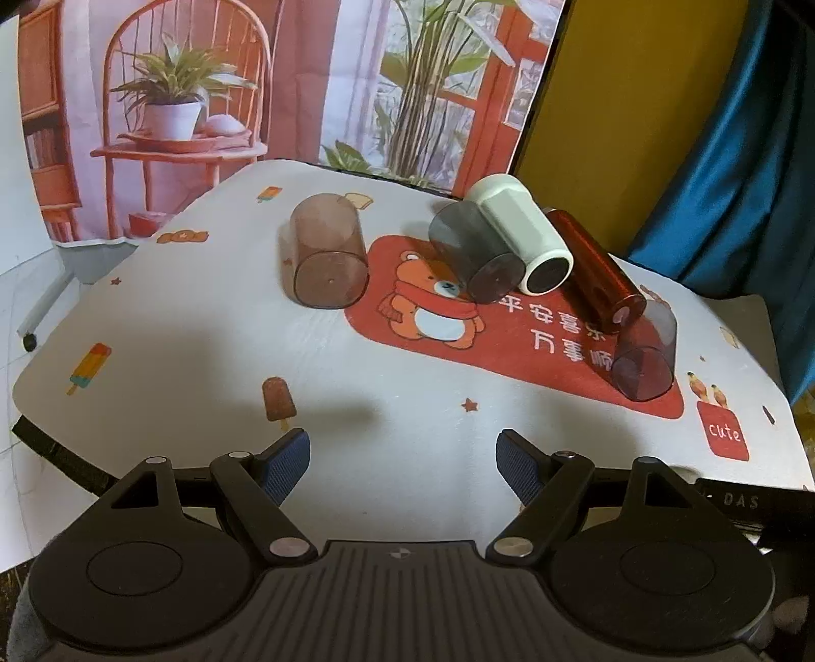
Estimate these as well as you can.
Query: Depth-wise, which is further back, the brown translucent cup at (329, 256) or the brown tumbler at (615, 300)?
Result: the brown tumbler
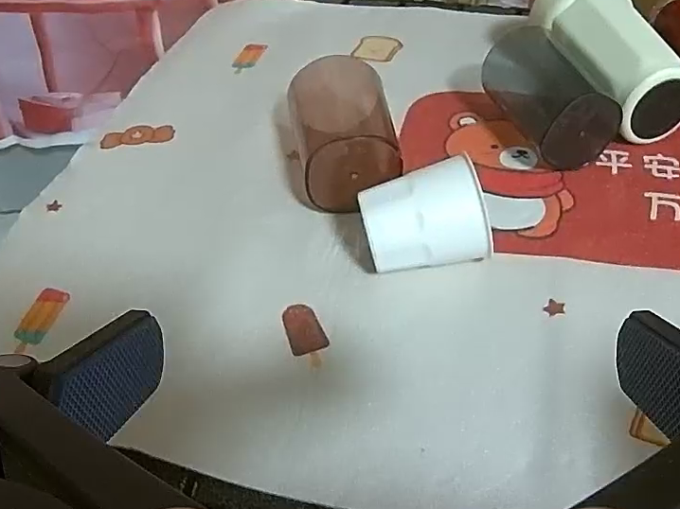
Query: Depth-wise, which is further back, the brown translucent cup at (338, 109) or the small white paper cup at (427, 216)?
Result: the brown translucent cup
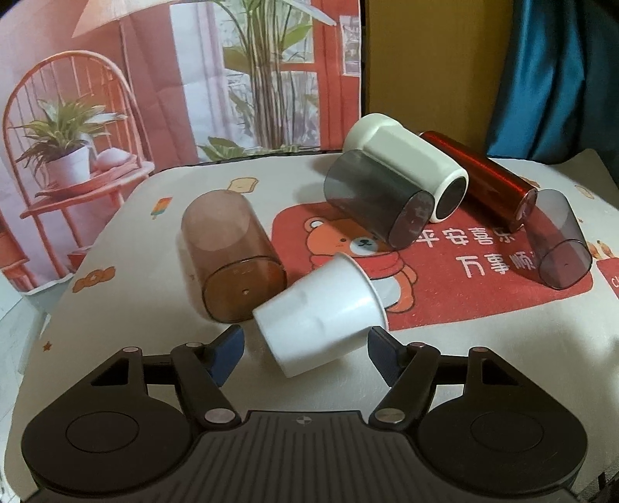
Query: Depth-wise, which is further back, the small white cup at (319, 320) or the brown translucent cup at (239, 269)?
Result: the brown translucent cup
